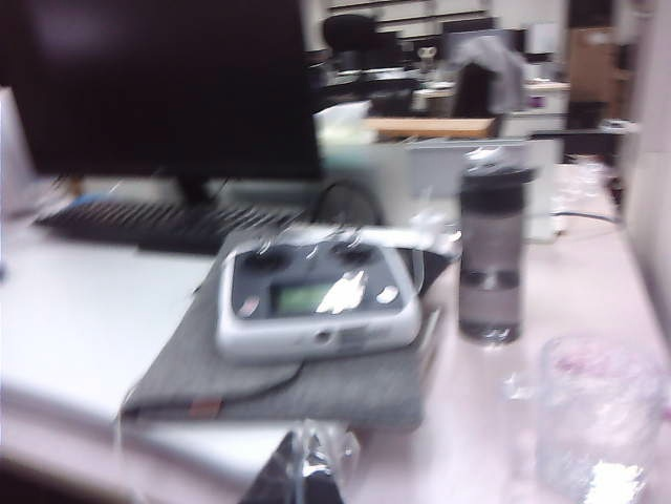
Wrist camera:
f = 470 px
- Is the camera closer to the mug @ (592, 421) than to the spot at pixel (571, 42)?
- yes
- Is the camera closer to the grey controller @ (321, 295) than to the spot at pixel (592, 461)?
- no
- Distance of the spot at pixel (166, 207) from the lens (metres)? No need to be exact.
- 0.83 metres
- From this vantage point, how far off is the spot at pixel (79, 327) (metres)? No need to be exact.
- 0.52 metres
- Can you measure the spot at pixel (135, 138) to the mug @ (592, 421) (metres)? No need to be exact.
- 0.72 metres
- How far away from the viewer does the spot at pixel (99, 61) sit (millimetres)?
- 713 millimetres
